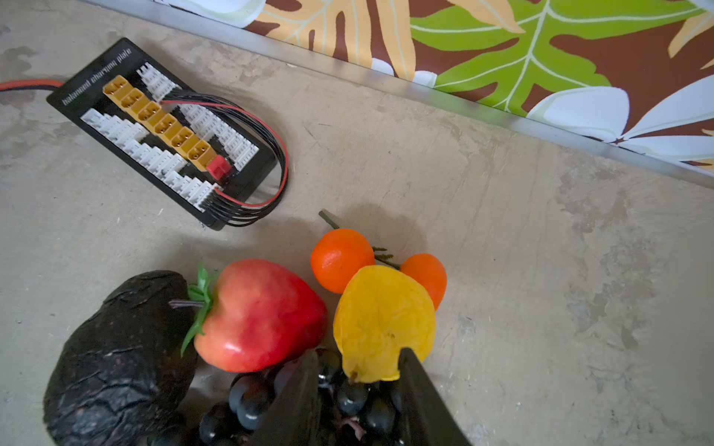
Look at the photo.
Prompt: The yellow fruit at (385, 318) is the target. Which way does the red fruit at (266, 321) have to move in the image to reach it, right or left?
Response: Right

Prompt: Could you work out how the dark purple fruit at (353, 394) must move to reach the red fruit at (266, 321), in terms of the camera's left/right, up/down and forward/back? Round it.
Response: 2 inches to the left, 1 inch up, 0 inches forward

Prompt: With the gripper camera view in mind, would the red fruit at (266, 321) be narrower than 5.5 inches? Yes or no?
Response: Yes

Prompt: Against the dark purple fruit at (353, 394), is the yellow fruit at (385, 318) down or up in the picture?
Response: Up

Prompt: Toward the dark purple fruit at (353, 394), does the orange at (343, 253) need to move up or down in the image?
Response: Down

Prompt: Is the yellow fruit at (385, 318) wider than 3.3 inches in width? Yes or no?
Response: No

